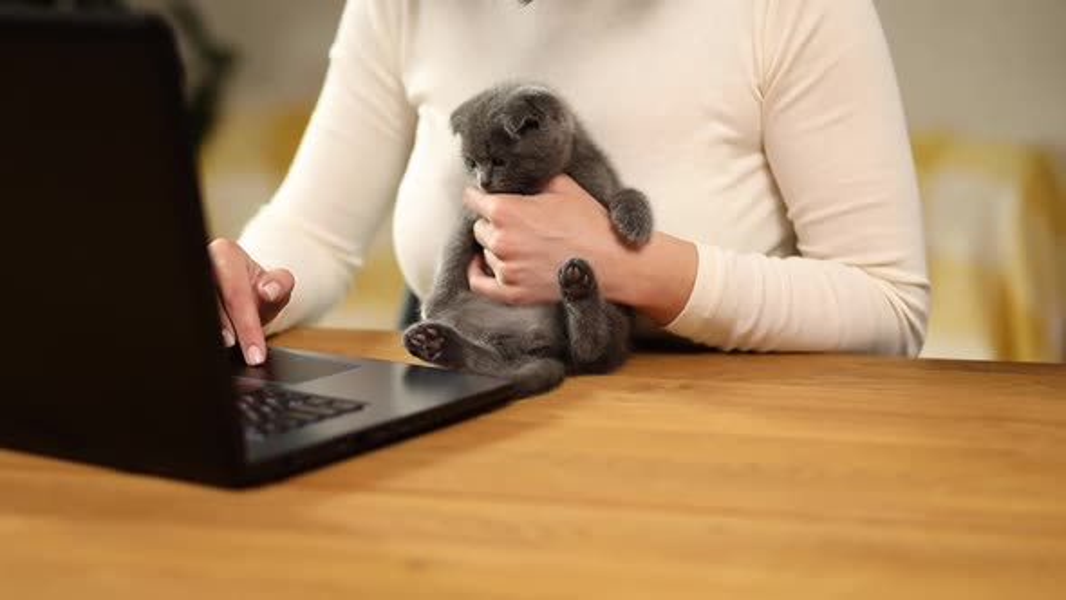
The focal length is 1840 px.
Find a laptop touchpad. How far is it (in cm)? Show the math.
Location: (288, 367)
Opposite edges: (232, 365), (358, 367)
Apparent size = √((358 - 232)² + (367 - 365)²) = 126 px
Actual size ≈ 8.2 cm
Distance from the camera = focal length · actual size / apparent size = 1840 · 8.2 / 126 = 119.7 cm
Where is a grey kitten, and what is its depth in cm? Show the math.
Location: (530, 333)
Opposite edges: (519, 394), (537, 84)
Apparent size = √((537 - 519)² + (394 - 84)²) = 311 px
Actual size ≈ 21.5 cm
Distance from the camera = focal length · actual size / apparent size = 1840 · 21.5 / 311 = 127.2 cm
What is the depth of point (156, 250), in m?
0.888
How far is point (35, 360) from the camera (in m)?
0.964
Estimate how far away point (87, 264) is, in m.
0.913
